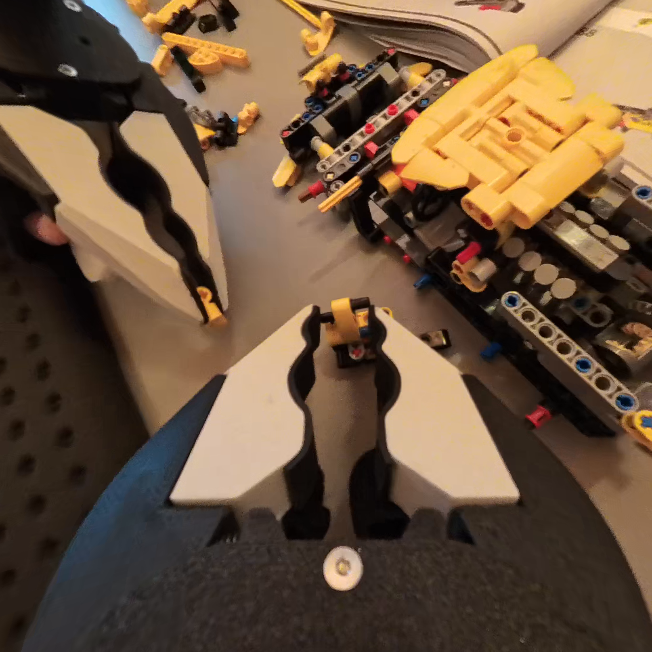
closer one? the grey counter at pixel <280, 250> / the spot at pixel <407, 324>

the spot at pixel <407, 324>

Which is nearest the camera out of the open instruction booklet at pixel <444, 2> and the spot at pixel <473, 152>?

the spot at pixel <473, 152>

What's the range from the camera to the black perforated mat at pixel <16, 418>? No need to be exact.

approximately 7 in

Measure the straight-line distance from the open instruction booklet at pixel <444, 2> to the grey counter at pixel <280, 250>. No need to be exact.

approximately 7 in

